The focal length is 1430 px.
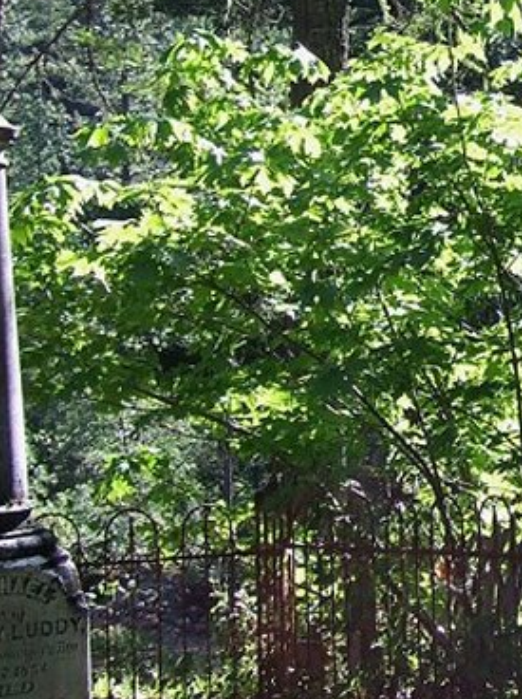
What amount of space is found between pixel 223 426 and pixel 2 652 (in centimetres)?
253

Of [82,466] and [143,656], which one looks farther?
[82,466]

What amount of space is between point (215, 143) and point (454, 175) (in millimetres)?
1173

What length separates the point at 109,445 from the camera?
2258cm

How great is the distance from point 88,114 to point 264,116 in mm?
34748

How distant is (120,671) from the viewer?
10060 millimetres

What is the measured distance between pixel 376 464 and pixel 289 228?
2377 millimetres

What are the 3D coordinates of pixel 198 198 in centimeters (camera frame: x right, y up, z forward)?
(-30, 72, 685)

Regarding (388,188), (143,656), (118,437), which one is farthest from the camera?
(118,437)

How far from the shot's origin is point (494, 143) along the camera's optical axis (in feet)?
21.3

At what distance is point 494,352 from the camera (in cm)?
729

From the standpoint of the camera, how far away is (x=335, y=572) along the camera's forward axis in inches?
313

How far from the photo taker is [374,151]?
662 centimetres

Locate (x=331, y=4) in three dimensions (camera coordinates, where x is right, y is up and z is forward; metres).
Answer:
(0.53, 2.60, 10.79)

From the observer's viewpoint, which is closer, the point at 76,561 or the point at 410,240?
the point at 410,240

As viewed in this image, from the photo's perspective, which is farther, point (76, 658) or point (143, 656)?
point (143, 656)

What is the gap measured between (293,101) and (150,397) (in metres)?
3.06

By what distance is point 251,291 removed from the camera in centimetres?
705

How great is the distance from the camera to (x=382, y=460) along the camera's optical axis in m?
8.50

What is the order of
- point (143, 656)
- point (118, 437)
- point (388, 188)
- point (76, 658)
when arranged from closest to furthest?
point (76, 658) < point (388, 188) < point (143, 656) < point (118, 437)

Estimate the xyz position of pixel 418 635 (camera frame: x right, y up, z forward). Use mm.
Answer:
(820, -1486, 7468)

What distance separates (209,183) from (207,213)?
0.49 ft

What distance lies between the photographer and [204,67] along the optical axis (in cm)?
722
